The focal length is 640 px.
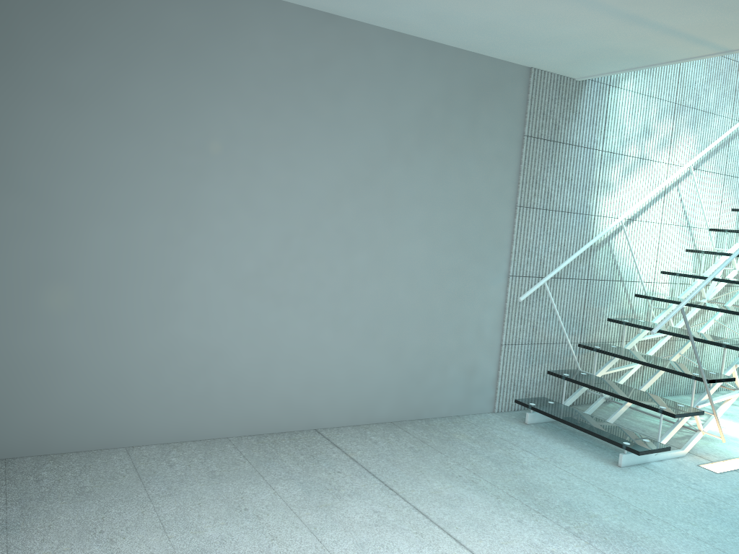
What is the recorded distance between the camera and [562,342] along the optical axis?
397 cm

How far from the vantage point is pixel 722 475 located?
10.1 feet

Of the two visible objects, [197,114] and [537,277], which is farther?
[537,277]

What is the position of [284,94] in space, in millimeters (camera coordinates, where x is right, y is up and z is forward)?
(-387, 734, 2919)

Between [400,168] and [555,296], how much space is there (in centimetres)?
136

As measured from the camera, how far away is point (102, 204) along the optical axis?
2.58m

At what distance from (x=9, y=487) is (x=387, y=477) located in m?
1.41

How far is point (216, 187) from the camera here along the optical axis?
2.81 meters

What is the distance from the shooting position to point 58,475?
2391mm

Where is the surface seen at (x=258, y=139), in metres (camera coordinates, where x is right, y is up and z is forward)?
(-0.50, 0.52, 2.88)

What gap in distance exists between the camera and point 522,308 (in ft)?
12.4

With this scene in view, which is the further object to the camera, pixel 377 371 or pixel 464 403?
pixel 464 403

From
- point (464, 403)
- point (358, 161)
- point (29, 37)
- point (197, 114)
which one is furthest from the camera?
point (464, 403)

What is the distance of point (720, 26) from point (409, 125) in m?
1.43

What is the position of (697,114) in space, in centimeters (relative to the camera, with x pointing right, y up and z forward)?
(226, 97, 440)

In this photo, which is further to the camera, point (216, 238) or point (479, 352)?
point (479, 352)

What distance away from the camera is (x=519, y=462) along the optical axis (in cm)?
298

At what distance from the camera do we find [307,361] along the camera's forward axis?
3.11m

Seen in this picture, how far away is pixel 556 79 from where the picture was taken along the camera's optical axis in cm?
372

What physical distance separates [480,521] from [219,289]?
1.45 metres

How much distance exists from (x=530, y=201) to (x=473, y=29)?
3.67ft

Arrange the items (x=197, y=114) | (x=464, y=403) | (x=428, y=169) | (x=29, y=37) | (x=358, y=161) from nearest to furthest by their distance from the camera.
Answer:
(x=29, y=37), (x=197, y=114), (x=358, y=161), (x=428, y=169), (x=464, y=403)

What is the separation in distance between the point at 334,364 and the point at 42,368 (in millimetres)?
1301
